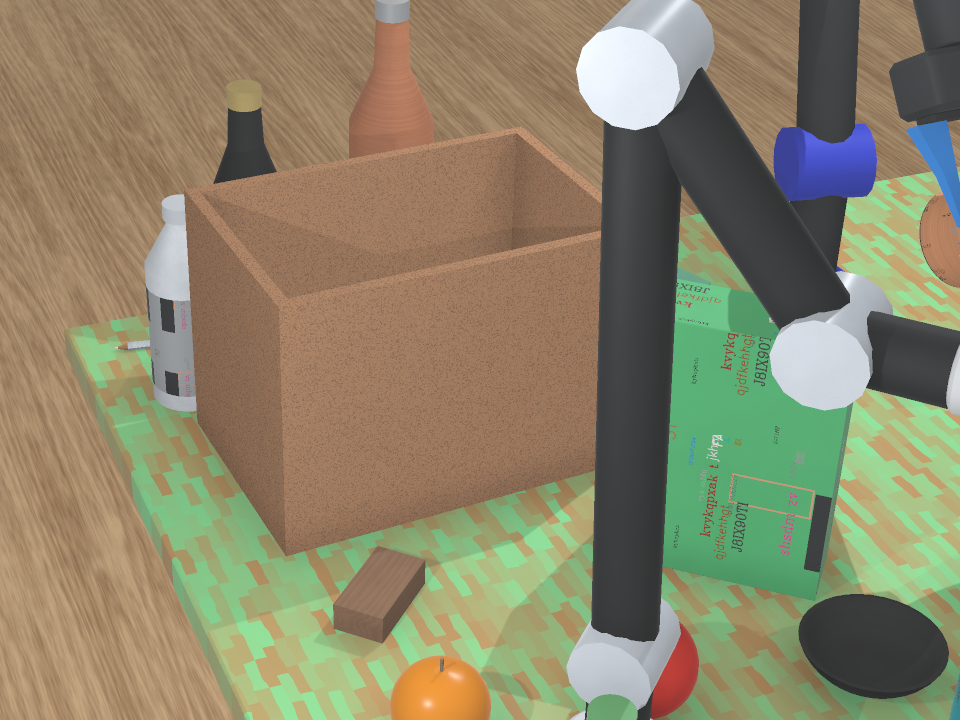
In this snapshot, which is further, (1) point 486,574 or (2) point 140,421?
(2) point 140,421

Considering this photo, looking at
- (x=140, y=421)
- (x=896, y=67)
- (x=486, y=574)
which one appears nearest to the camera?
(x=896, y=67)

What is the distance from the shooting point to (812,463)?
1.308m

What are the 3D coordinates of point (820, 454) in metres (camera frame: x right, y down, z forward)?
(0.243, 0.068, 1.302)

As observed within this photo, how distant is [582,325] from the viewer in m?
1.417

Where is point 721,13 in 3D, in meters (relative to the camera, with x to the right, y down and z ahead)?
(0.650, -0.933, 4.908)

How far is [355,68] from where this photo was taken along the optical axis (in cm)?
450.8

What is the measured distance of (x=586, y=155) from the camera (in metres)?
4.131

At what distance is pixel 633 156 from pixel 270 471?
528 mm

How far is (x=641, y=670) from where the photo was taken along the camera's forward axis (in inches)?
43.63

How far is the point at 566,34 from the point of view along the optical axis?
4.743m

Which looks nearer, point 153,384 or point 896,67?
point 896,67

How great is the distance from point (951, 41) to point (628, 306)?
43.8cm

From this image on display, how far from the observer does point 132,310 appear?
3.484m

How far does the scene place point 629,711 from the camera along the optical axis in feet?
3.568

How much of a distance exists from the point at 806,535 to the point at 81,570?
1.717 metres

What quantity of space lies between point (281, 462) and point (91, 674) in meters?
1.384
